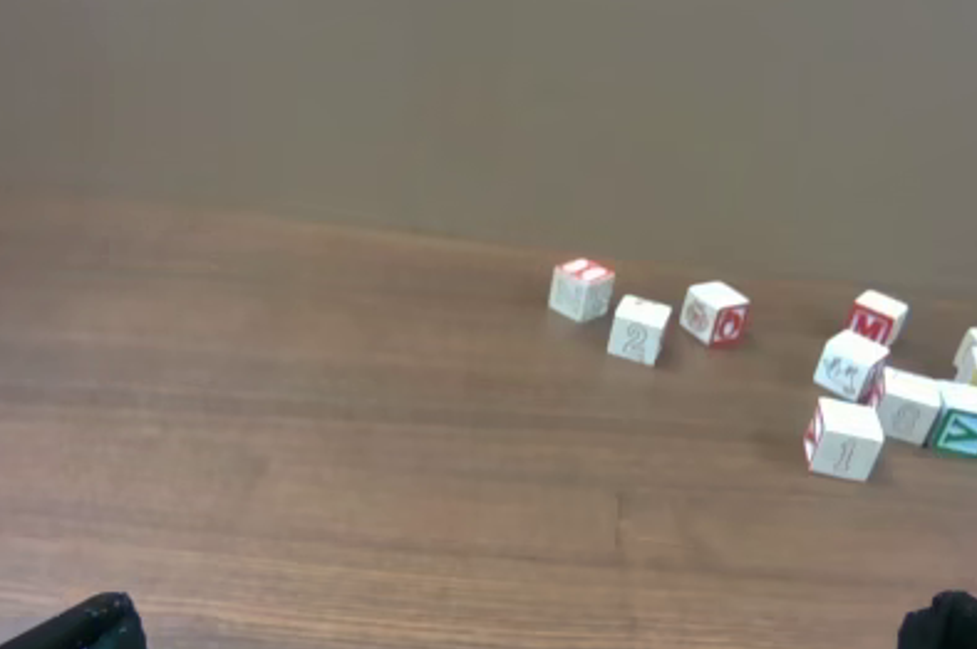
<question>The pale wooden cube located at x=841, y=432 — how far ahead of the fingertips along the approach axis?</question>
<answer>~278 mm</answer>
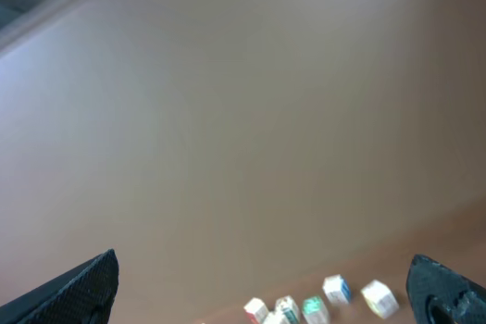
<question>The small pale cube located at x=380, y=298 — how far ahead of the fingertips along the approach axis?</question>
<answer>~232 mm</answer>
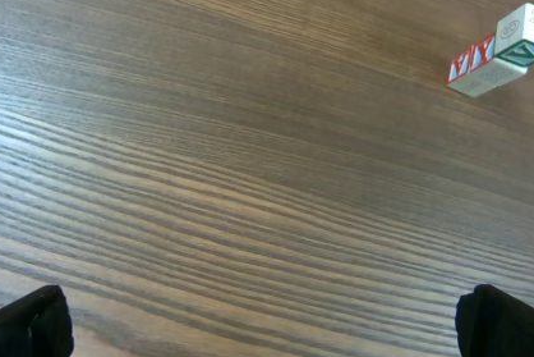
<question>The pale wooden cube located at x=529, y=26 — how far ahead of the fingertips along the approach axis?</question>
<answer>~234 mm</answer>
